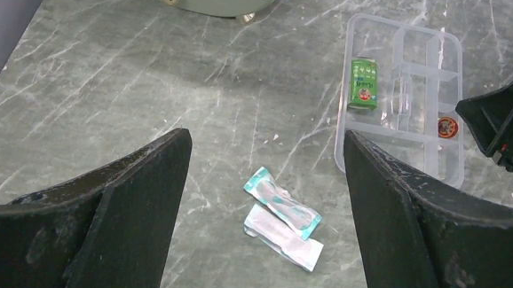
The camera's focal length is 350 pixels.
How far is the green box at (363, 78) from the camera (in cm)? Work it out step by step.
True size: about 6.4 cm
Edge pixels: (362, 108), (365, 57)
Size in the image = sqrt((365 - 362)^2 + (108 - 57)^2) = 51 px
Distance = focal length * true size / size in the image = 350 * 6.4 / 51 = 43.9 cm
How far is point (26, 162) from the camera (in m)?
0.354
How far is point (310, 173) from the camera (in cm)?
39.8
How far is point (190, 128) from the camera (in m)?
0.392
